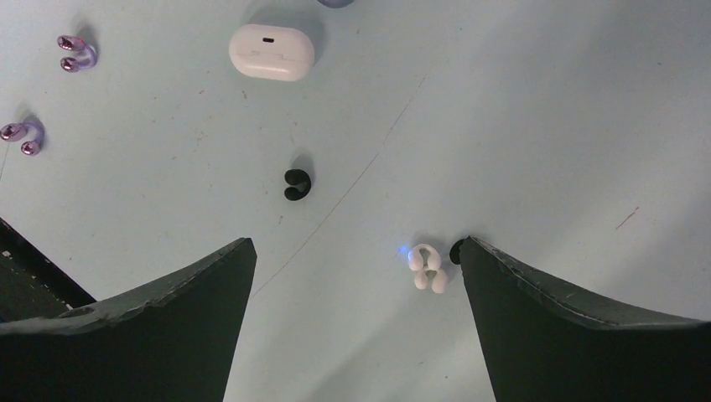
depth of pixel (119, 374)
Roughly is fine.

Approximately 7 cm

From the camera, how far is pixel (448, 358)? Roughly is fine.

Approximately 32 cm

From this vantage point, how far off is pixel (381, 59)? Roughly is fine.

Approximately 29 cm

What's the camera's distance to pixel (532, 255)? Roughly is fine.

Approximately 31 cm

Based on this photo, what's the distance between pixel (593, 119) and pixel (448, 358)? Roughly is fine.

Approximately 24 cm

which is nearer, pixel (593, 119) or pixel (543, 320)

Pixel (543, 320)

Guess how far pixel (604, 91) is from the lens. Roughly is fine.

Approximately 28 cm

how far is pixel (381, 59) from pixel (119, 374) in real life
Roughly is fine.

Approximately 28 cm

